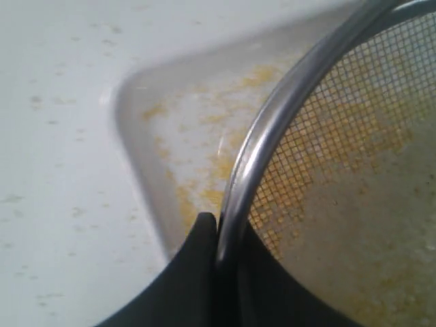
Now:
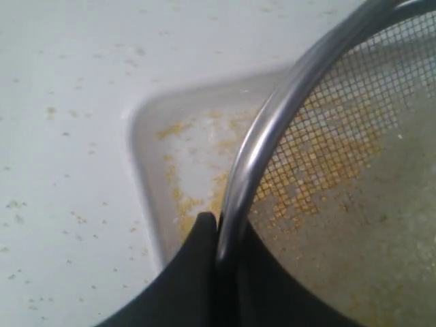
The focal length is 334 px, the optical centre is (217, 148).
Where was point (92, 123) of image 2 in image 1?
[77, 111]
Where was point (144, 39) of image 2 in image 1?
[118, 18]
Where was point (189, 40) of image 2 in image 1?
[165, 12]
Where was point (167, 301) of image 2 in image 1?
on the gripper
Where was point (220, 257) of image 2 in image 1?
on the gripper
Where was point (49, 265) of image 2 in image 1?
[52, 260]
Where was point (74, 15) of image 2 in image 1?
[46, 3]
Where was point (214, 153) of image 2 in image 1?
[206, 129]
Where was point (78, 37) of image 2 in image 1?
[53, 24]
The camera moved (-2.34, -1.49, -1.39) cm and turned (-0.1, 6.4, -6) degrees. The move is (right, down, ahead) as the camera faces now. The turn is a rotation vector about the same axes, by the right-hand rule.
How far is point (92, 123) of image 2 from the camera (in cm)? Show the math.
Same point in image 1: (77, 111)
Lens distortion: small
Corrected for the turn = (77, 111) rotated by (0.1, -6.4, 6) degrees = (36, 91)
Disparity in x = 36 − 92 = -56 px
Pixels from centre = 36 − 217 = -181 px
Depth = (focal length × move right − pixels from centre × move ahead) ÷ disparity = (334 × (-2.34) − (-181) × (-1.39)) ÷ (-56) = (-781.56 − 251.59) ÷ (-56) = -1033.15 ÷ (-56) = 18.4 cm
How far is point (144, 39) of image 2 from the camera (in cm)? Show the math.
Same point in image 1: (118, 18)
Lens distortion: small
Corrected for the turn = (118, 18) rotated by (0.1, -6.4, 6) degrees = (91, 0)
Disparity in x = 91 − 144 = -53 px
Pixels from centre = 91 − 217 = -126 px
Depth = (focal length × move right − pixels from centre × move ahead) ÷ disparity = (334 × (-2.34) − (-126) × (-1.39)) ÷ (-53) = (-781.56 − 175.14) ÷ (-53) = -956.7 ÷ (-53) = 18.1 cm
